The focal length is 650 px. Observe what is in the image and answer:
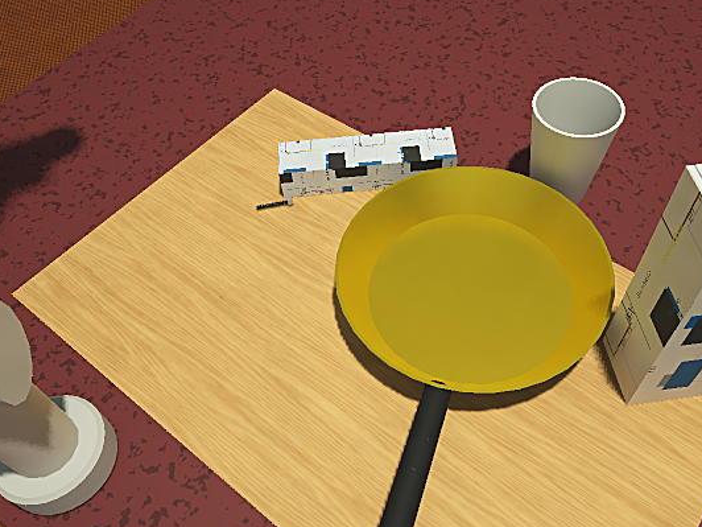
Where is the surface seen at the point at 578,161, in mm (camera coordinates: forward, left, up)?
(585, -208, 93)

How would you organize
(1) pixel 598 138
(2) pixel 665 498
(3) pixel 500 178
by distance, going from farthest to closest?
(3) pixel 500 178
(1) pixel 598 138
(2) pixel 665 498

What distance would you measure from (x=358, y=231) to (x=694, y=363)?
0.299 metres

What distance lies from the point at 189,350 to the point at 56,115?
0.392 m

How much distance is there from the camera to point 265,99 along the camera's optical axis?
78.0cm

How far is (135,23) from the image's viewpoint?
0.899 m

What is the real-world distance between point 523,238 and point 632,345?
0.540 feet

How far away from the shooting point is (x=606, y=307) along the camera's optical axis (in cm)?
52.7

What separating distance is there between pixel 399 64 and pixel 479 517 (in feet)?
1.793

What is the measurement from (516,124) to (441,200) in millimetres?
160

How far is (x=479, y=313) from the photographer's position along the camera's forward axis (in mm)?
578

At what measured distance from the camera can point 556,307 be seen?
57.5cm

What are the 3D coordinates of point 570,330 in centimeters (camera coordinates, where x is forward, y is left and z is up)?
(55.5, -19.0, -5.8)

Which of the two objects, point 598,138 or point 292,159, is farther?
point 292,159

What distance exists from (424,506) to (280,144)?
15.10 inches

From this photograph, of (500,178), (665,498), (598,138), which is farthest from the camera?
(500,178)

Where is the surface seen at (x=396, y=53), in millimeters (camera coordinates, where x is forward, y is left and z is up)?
(819, -58, 265)

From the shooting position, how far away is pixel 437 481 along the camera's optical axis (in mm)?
497

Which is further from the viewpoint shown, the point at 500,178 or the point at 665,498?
the point at 500,178

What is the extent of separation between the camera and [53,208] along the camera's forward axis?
704 mm

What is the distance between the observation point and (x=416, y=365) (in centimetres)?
55.3

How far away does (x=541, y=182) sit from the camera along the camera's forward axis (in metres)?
0.609

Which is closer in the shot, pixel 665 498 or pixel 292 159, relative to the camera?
pixel 665 498
